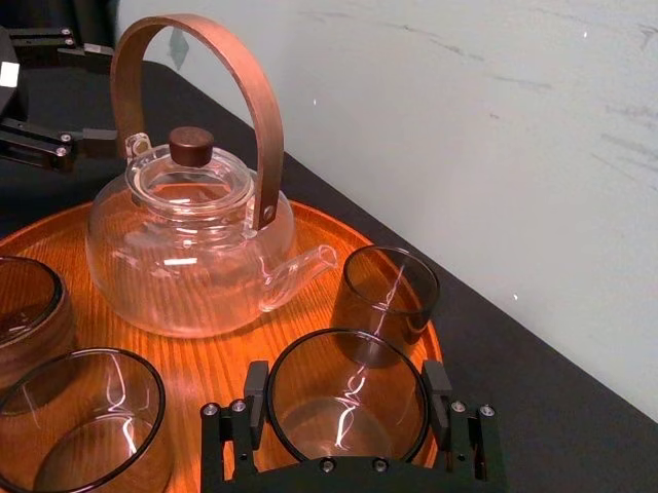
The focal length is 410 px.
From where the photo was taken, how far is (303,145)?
0.512 m

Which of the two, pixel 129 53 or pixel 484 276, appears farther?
pixel 484 276

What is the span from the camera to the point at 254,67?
0.205m

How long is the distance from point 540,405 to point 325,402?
0.181m

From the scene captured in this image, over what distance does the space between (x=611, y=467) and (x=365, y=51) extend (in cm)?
39.3

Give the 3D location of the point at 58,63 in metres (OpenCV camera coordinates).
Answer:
(-0.190, -0.132, 0.279)

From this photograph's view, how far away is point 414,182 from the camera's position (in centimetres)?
40.0

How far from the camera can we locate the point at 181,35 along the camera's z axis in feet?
2.179

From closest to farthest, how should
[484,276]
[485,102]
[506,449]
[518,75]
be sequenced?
1. [506,449]
2. [518,75]
3. [485,102]
4. [484,276]

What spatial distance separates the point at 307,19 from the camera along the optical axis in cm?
44.1

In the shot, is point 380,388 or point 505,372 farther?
point 505,372

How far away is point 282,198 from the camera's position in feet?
0.978

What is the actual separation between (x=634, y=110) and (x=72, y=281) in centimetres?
40.2

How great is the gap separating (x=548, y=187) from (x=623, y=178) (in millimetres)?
49

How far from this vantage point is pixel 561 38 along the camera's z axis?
0.884ft

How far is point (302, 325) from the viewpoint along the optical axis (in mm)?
303

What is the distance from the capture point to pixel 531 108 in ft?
0.979

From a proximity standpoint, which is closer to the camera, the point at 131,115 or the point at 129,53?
the point at 129,53

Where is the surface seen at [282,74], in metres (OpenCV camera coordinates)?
(-0.061, -0.223, 0.504)

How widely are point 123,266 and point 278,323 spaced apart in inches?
4.41

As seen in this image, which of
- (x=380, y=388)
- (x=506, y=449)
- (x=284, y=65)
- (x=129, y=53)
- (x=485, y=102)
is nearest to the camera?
(x=380, y=388)

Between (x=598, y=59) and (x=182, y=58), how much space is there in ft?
2.084

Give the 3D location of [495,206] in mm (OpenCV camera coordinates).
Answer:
(139, -39, 344)
